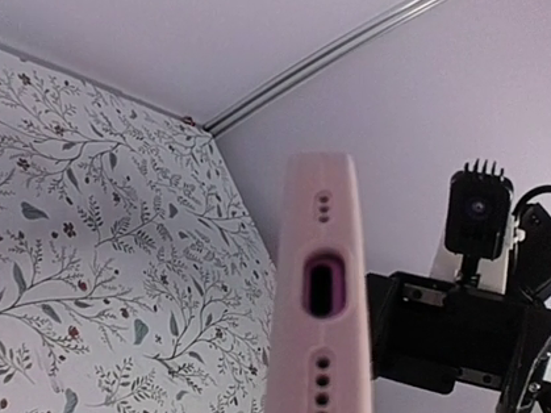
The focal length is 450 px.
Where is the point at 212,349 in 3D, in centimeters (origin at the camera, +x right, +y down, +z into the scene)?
(-8.0, 17.5, 53.2)

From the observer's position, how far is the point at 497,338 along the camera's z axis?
23.7cm

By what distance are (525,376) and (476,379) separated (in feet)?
0.23

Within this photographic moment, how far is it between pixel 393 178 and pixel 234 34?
1.311 ft

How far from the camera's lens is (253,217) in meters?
0.94

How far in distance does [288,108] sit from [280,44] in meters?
0.16

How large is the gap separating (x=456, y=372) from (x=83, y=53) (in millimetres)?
584

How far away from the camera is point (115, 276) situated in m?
0.45

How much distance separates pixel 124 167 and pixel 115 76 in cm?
17.2

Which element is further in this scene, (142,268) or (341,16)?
(341,16)

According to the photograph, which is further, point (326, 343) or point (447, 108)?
point (447, 108)

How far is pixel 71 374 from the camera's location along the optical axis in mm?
329

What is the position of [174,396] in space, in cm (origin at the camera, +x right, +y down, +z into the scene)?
(-10.6, 19.3, 42.4)

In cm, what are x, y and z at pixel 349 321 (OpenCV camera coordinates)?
(1.0, 1.7, 6.3)

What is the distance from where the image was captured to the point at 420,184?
82.4cm

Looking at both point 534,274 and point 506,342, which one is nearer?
point 506,342

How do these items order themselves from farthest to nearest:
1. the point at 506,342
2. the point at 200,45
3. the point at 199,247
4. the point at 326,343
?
the point at 200,45 > the point at 199,247 > the point at 506,342 > the point at 326,343

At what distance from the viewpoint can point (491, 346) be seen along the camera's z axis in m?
0.24

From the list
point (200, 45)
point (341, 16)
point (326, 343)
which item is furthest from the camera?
point (341, 16)

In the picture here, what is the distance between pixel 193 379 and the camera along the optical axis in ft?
1.53

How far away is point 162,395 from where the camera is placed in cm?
41.2

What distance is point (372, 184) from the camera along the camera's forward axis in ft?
2.81

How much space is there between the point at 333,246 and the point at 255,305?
652 millimetres
